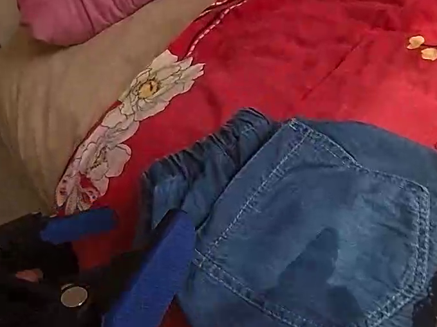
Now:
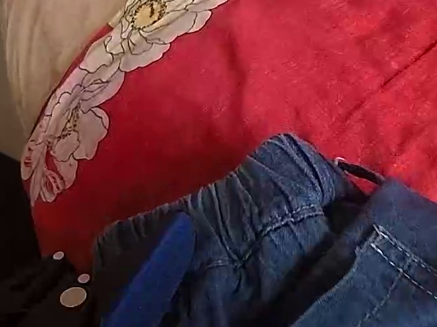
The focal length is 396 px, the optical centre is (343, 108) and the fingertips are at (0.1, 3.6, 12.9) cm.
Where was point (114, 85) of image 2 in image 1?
[131, 130]
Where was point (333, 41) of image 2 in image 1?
[272, 81]
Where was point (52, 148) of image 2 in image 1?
[86, 174]
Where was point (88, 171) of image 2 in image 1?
[117, 183]
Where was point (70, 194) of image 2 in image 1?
[104, 201]
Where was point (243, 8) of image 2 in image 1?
[214, 74]
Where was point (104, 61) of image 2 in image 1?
[120, 120]
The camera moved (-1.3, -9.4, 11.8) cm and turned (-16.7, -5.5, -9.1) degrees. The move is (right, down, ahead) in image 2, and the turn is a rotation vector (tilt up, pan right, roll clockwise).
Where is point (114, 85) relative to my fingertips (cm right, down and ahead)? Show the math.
In image 1: (131, 130)
Lens distortion: large, but it mostly cancels out here
With the camera's turn undone = (131, 130) rotated by (16.7, 5.5, 9.1) degrees = (179, -16)
Shift in y = -16 - 85 = -101 px
Pixels from centre = -16 - 108 = -124 px
Depth = (focal length × move down - pixels from centre × move ahead) / shift = (396 × (-9.4) - (-124) × 11.8) / (-101) = (-3722.4 - (-1463.2)) / (-101) = -2259.2 / (-101) = 22.4 cm
Right of the camera ≈ -14.8 cm
Down from the camera ≈ -1.4 cm
From the fingertips = (right, down, depth) - fingertips = (-14.8, -1.4, 22.4) - (0.1, 3.6, 12.9) = (-14.9, -5.0, 9.5) cm
Would closing now pinch that exact spot? no
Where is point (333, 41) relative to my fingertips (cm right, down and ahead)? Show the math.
In image 1: (272, 81)
Lens distortion: small
With the camera's turn undone = (272, 81) rotated by (16.7, 5.5, 9.1) degrees = (322, -48)
Shift in y = -48 - 41 = -89 px
Pixels from centre = -48 - 108 = -156 px
Depth = (focal length × move down - pixels from centre × move ahead) / shift = (396 × (-9.4) - (-156) × 11.8) / (-89) = (-3722.4 - (-1840.8)) / (-89) = -1881.6 / (-89) = 21.1 cm
Right of the camera = (x - centre x) × depth / focal length = (333 - 343) × 21.1 / 396 = -0.5 cm
Down from the camera = (y - centre y) × depth / focal length = (41 - 108) × 21.1 / 396 = -3.6 cm
From the fingertips = (right, down, depth) - fingertips = (-0.5, -3.6, 21.1) - (0.1, 3.6, 12.9) = (-0.6, -7.2, 8.2) cm
Would closing now pinch that exact spot? no
